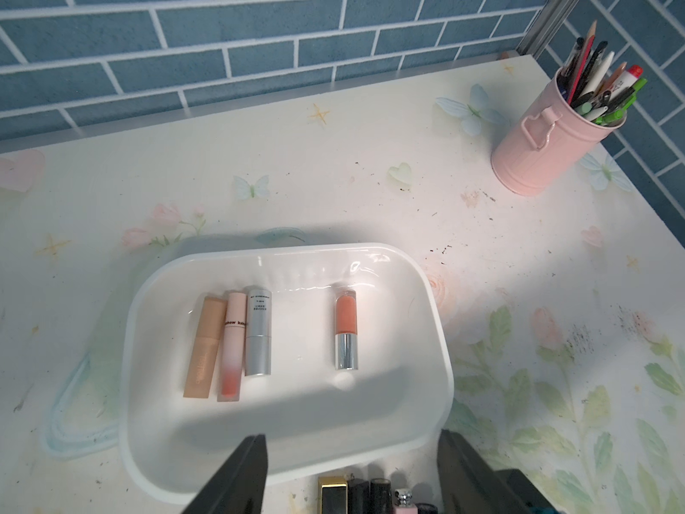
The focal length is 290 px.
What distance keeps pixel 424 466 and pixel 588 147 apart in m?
0.383

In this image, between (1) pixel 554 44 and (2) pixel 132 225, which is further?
(1) pixel 554 44

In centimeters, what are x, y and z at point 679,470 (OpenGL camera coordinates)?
(38.6, -22.6, -30.1)

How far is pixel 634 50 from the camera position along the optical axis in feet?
1.521

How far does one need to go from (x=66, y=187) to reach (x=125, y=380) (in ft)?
0.756

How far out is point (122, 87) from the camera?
353 millimetres

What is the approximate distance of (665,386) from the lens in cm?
33.7

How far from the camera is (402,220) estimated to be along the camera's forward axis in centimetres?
36.4

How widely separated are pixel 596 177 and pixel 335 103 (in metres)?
0.434

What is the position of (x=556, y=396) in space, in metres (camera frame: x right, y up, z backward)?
(0.243, -0.148, -0.309)

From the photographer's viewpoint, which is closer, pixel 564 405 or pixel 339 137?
pixel 564 405

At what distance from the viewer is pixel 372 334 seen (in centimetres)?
30.0

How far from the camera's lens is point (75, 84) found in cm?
33.1

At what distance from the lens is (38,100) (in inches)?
12.92

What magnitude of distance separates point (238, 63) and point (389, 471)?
0.468 metres

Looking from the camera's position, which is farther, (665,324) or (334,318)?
(665,324)

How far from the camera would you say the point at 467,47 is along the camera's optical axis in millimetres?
525

